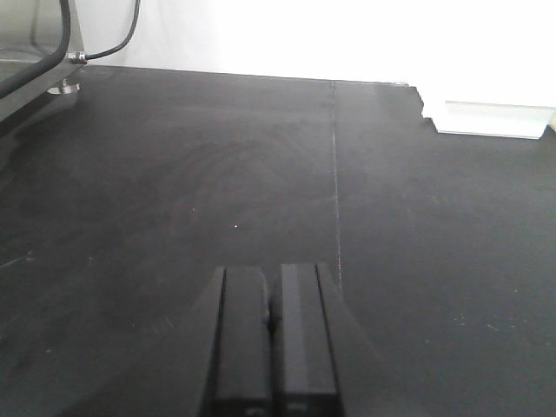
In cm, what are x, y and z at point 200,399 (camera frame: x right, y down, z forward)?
(-1.0, 3.1, 6.5)

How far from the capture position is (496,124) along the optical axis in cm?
55.0

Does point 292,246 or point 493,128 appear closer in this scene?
point 292,246

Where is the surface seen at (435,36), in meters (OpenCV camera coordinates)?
(0.272, -0.251, 0.705)

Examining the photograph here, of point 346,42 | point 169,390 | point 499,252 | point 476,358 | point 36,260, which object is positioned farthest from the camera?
point 346,42

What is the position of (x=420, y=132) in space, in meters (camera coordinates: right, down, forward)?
(0.201, -0.077, 0.572)

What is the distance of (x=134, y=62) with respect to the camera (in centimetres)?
78.6

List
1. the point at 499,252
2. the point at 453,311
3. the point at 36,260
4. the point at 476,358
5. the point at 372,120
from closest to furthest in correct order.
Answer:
1. the point at 476,358
2. the point at 453,311
3. the point at 36,260
4. the point at 499,252
5. the point at 372,120

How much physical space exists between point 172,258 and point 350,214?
17.1cm

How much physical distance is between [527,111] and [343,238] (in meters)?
0.322

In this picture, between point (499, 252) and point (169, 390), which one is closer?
point (169, 390)

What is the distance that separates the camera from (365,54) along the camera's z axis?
738 millimetres

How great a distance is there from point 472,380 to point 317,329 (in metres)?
0.231

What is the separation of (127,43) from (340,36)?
37.0cm

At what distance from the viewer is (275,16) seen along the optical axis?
0.723 metres

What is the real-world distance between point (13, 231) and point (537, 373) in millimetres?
413

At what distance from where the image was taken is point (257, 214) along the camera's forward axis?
40.7cm

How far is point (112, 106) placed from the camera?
2.049 ft

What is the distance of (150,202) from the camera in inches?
16.45

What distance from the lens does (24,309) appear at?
0.301m

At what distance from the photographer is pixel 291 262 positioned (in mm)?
351

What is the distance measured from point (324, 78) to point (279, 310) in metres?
0.714
